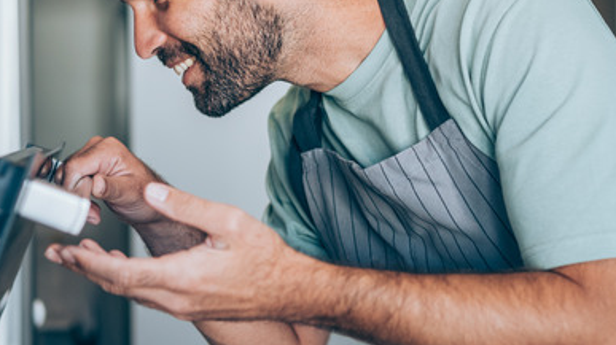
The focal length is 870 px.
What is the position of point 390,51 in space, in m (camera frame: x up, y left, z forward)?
(0.15, -0.10, 1.10)

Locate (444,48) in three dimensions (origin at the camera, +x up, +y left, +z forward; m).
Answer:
(0.14, -0.16, 1.01)

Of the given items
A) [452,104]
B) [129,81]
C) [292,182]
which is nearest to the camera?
[452,104]

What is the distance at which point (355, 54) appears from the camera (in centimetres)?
113

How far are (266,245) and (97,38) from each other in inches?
132

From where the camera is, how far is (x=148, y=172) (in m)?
1.20

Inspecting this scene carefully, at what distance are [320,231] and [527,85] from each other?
553mm

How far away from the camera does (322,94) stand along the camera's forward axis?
1.23 m

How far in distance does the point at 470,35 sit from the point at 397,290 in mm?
305

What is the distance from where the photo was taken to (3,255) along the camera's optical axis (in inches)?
23.9

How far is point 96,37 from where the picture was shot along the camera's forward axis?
387 centimetres

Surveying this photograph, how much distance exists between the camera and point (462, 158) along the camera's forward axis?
3.37 ft

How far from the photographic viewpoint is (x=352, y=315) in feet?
2.62

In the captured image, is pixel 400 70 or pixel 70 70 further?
pixel 70 70

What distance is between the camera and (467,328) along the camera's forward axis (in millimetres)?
801

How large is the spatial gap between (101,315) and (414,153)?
125 inches

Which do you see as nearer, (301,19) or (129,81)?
(301,19)

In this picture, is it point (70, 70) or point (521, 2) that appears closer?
point (521, 2)

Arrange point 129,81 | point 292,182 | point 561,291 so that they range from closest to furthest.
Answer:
point 561,291 → point 292,182 → point 129,81

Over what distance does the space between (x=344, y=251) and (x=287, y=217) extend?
127 millimetres

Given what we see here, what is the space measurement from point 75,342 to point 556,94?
11.4 ft

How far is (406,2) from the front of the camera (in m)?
1.11

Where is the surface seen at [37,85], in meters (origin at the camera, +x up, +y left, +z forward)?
(0.40, 1.24, 3.86)
